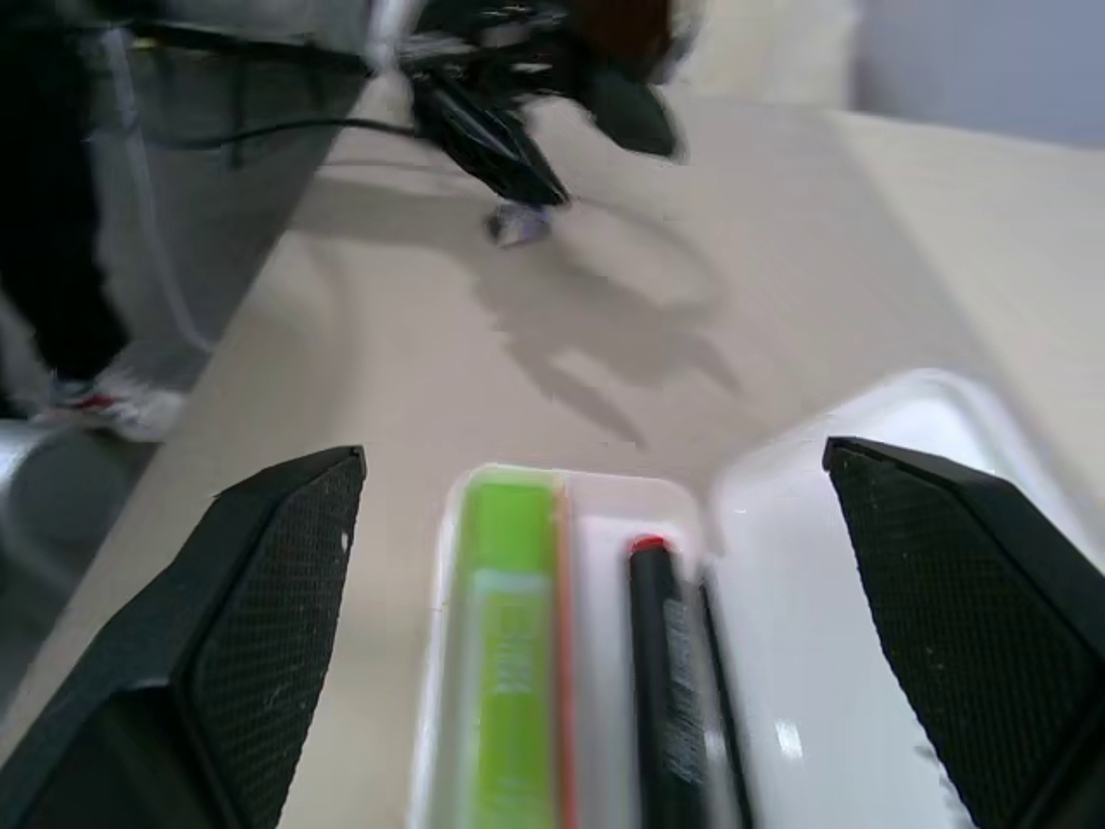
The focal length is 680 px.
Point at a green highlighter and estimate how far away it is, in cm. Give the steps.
Position in the image: (505, 586)
Endpoints: (461, 650), (555, 650)
Apparent size = 555 - 461 = 94 px
Real size ≈ 2.6 cm
Distance = focal length * real size / apparent size = 680 * 2.6 / 94 = 18.8 cm
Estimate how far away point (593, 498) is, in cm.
24.7
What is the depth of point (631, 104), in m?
0.27
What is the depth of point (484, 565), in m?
0.20
